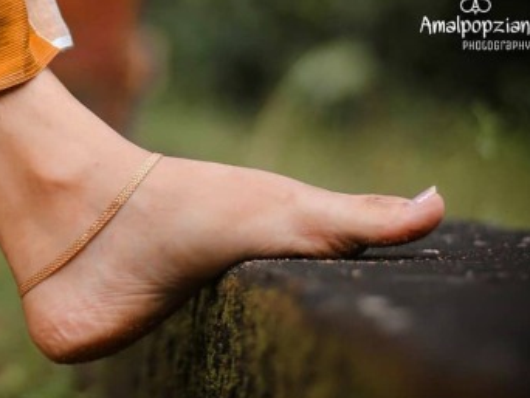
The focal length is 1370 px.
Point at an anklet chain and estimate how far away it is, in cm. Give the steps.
Location: (93, 226)
Edge pixels: (22, 296), (160, 152)
Size in pixels = sqrt((160 - 22)^2 + (296 - 152)^2) = 199 px
Physical size ≈ 10.5 cm
Depth = focal length * physical size / size in pixels = 1370 * 10.5 / 199 = 72.3 cm
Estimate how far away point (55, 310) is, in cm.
72.8
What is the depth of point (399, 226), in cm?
69.3
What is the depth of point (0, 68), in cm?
72.0
